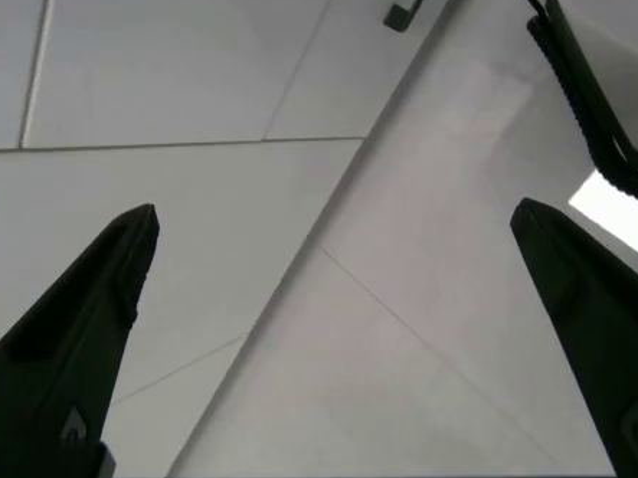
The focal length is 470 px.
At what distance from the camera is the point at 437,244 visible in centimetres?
67.0

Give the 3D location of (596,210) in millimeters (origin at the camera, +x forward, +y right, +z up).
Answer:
(556, 322, 32)

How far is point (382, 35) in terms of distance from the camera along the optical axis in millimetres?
408

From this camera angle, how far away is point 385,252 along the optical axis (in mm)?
716

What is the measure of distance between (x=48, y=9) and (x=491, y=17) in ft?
1.705

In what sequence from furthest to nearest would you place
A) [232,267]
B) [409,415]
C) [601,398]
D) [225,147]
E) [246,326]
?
[409,415] > [246,326] > [232,267] > [225,147] > [601,398]

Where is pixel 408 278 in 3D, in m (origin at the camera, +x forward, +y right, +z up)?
(0.707, 0.132, -0.060)

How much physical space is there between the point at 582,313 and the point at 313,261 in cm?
52.2

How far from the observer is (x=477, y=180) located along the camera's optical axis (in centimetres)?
62.2

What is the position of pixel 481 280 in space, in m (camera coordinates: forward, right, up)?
(0.643, 0.219, -0.056)

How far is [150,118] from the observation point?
11.75 inches

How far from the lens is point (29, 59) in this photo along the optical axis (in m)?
0.227

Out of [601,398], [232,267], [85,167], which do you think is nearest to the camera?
[601,398]

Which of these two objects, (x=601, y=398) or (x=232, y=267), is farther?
(x=232, y=267)

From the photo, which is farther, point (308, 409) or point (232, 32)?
point (308, 409)

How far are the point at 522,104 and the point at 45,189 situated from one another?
0.528m

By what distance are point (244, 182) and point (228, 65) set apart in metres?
0.115

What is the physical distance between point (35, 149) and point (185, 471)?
0.797 meters

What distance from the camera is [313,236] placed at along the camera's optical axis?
0.575m

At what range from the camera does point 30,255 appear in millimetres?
302

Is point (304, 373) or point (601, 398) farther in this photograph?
point (304, 373)

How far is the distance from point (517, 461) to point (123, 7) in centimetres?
74.0

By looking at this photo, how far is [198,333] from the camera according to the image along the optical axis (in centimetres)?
53.0
